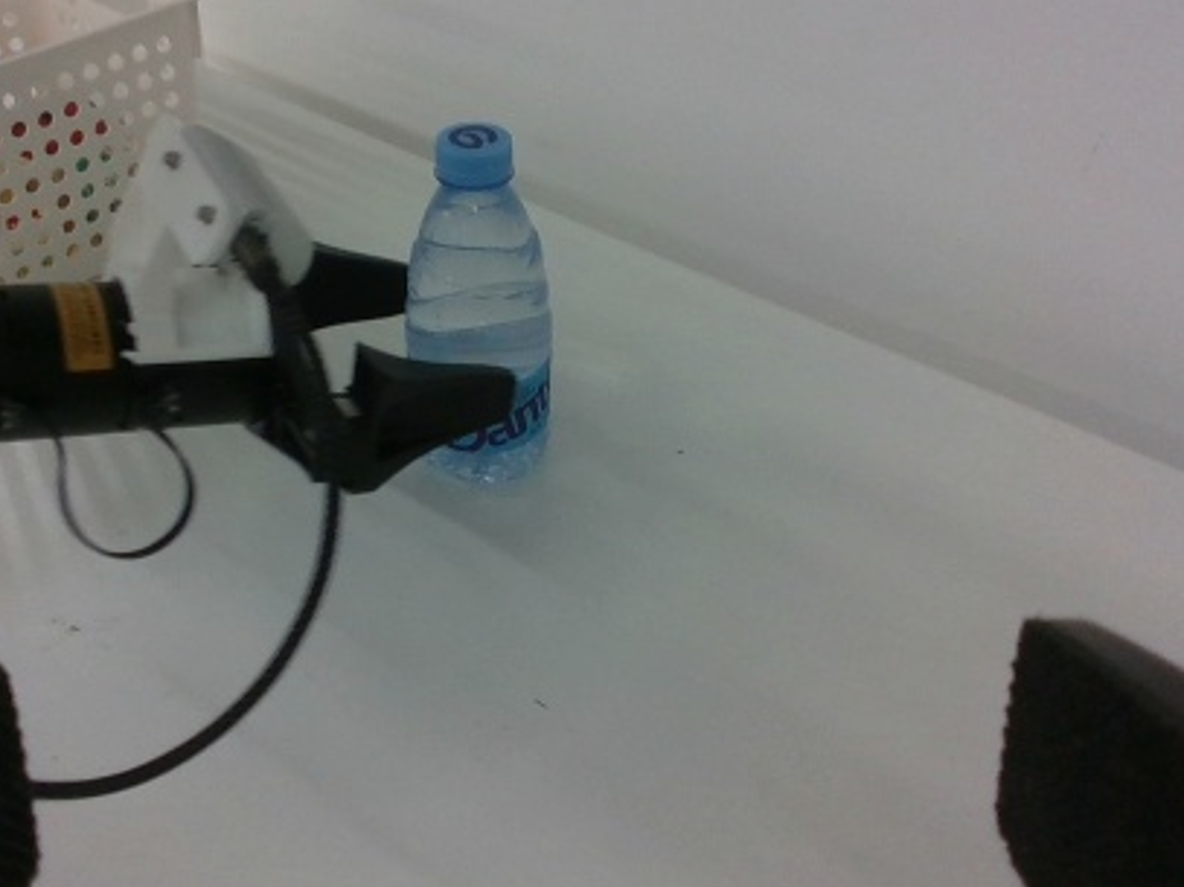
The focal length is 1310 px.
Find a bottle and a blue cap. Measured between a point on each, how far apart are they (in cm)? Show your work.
Bottle: pixel (478, 306), depth: about 54.8 cm
Blue cap: pixel (472, 143), depth: about 52.3 cm
Difference in the image plane: about 6.3 cm
Depth difference = 54.8 - 52.3 = 2.5 cm
Total distance = sqrt(difference in the image plane^2 + depth difference^2) = sqrt(6.3^2 + 2.5^2) = 6.8 cm
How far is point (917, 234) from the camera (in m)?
0.69
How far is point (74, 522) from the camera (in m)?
0.58
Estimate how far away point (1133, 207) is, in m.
0.62
